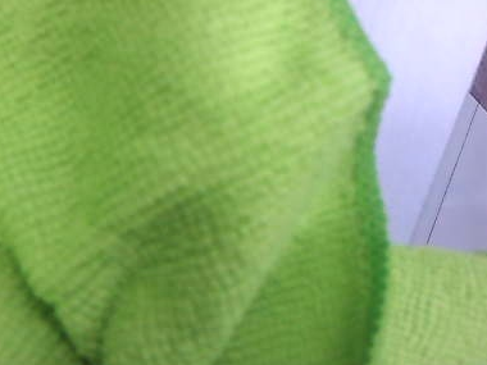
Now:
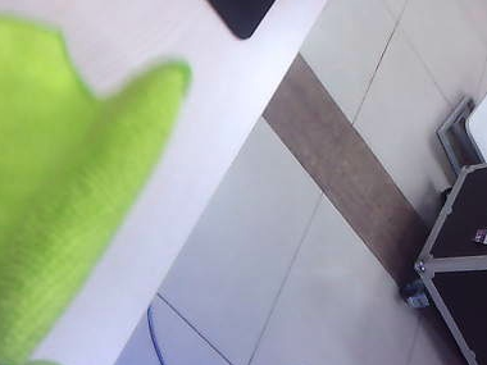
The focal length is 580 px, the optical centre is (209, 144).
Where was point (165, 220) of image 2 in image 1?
[411, 128]
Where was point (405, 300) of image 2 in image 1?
out of view
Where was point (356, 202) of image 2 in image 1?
out of view
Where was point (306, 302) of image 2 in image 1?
[466, 237]
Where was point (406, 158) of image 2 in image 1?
out of view
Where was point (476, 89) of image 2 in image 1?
out of view
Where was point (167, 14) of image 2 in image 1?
out of view
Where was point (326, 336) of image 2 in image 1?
out of view
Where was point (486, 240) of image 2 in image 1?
out of view
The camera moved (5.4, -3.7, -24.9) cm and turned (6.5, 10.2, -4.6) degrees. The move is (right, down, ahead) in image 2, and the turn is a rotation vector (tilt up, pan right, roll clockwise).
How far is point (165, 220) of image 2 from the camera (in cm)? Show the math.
In image 1: (411, 128)
Lens distortion: small
Corrected for the turn = (411, 128) rotated by (-6.5, -10.2, 4.6) degrees = (300, 205)
Parallax in x = 300 - 165 = 135 px
Pixels from centre = 300 - 209 = 91 px
Depth = (focal length * move right - pixels from centre * move ahead) / parallax = (580 * 5.4 - 91 * (-24.9)) / 135 = (3132 - (-2265.9)) / 135 = 5397.9 / 135 = 40.0 cm
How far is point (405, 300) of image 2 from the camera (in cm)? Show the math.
In image 1: out of view, so can't triangulate
Estimated depth ≈ 210.0 cm
